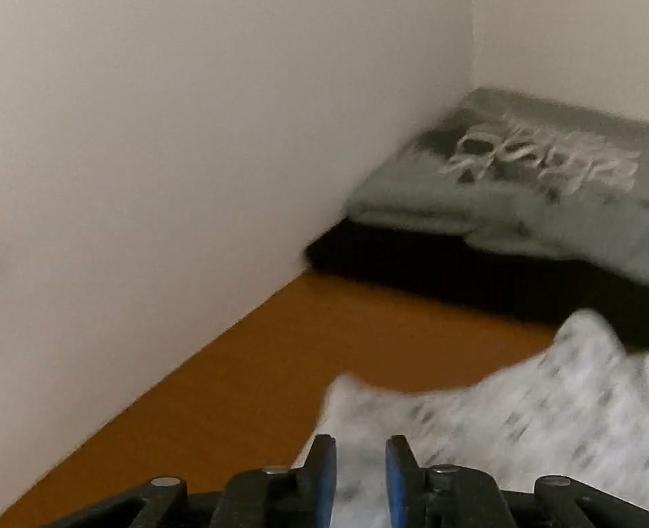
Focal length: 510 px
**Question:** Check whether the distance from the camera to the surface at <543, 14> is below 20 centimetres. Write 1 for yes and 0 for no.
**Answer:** 0

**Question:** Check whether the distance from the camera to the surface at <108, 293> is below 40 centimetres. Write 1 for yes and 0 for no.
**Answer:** 1

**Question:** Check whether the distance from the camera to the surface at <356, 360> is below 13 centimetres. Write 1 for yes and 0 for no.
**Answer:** 0

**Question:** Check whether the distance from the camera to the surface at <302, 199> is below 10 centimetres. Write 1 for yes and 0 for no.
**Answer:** 0

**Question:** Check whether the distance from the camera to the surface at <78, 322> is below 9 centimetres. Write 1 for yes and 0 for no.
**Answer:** 0

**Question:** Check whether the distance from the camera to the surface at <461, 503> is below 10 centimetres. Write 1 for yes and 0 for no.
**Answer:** 1

